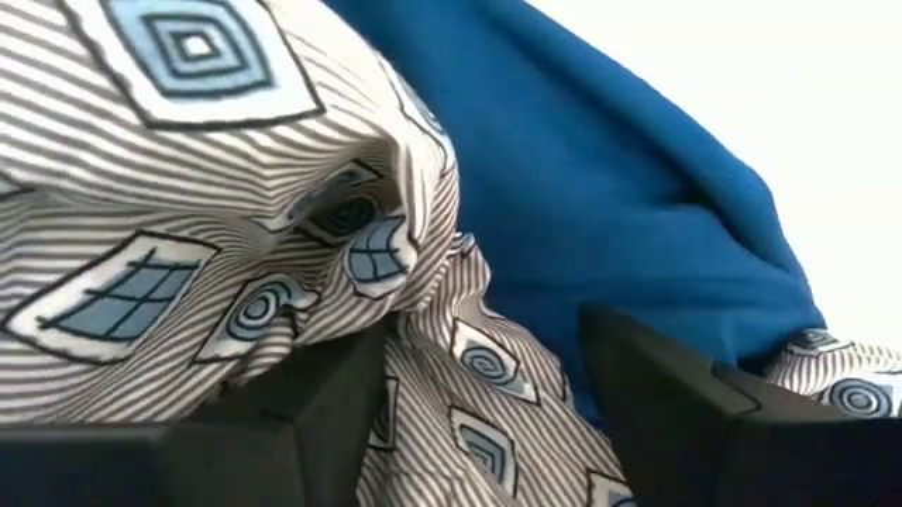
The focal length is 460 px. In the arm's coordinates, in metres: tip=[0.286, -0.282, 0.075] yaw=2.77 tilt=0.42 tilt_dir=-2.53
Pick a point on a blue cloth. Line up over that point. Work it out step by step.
Blue cloth: at (636, 211)
Spot straight below the gripper: (493, 330)
Error right in the image ≈ 0.036 m
Error up in the image ≈ 0.028 m
Image right, in the arm's axes = (cos(yaw), sin(yaw)) = (cos(2.77), sin(2.77)) = (-0.932, 0.363)
Image up, in the arm's axes = (-sin(yaw), cos(yaw)) = (-0.363, -0.932)
Move = error right × image right + error up × image up = 0.036 × (-0.932, 0.363) + 0.028 × (-0.363, -0.932) = (-0.044, -0.013) m
Goal = tip + move = (0.286, -0.282) + (-0.044, -0.013) = (0.242, -0.295) m
Length of the move = √((-0.044)² + (-0.013)²) = 0.046 m
Lined up to begin with (within 0.02 m)? 0.046 ≥ 0.02, so no
